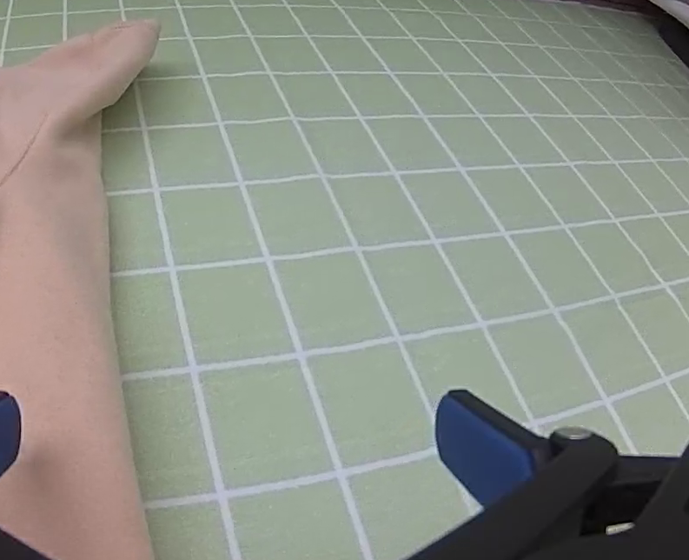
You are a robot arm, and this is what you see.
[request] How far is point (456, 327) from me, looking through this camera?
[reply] 25.0 centimetres
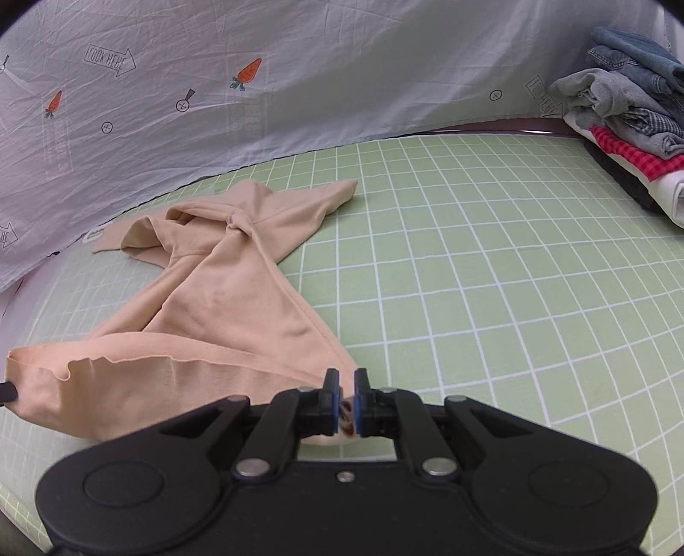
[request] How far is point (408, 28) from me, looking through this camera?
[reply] 36.7 centimetres
